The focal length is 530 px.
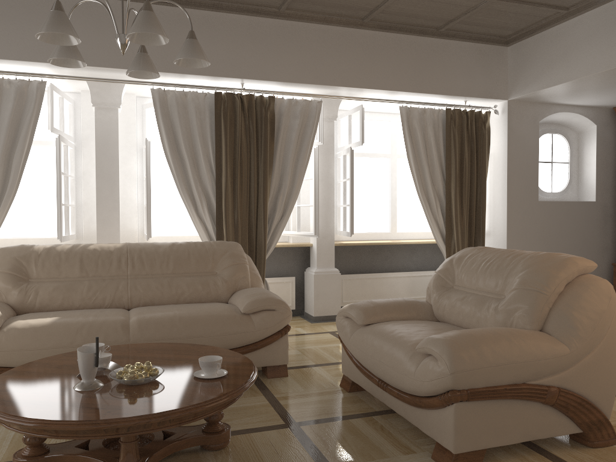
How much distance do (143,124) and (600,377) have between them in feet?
14.9

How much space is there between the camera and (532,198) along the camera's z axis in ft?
18.8

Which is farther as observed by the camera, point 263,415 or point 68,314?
point 68,314

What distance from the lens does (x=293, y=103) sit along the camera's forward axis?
502cm

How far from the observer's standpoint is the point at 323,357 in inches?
162

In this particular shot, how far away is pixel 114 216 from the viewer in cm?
487

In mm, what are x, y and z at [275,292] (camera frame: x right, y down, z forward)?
(-341, 654, 5655)

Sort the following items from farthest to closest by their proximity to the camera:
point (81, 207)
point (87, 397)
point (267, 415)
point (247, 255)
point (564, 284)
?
point (81, 207)
point (247, 255)
point (267, 415)
point (564, 284)
point (87, 397)

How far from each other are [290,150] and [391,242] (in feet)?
5.52

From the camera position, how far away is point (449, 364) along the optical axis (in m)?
2.26

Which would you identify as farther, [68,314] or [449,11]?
[449,11]

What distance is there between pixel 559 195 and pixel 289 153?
10.8ft

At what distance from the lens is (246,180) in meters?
4.86

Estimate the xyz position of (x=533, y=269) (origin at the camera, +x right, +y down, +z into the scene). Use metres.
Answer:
(1.14, 0.20, 2.70)

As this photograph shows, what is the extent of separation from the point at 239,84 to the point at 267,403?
2.97 m

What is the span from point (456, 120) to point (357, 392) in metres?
3.32

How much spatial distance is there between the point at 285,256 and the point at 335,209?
817mm

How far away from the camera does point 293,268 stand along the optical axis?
19.1 feet

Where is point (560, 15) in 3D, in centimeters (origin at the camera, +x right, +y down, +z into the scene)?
(226, -193, 477)

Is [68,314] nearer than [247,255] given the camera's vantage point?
Yes

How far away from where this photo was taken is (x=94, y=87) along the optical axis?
4748 millimetres

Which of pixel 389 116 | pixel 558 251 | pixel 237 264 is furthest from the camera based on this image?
pixel 389 116

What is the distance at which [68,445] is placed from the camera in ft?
7.77
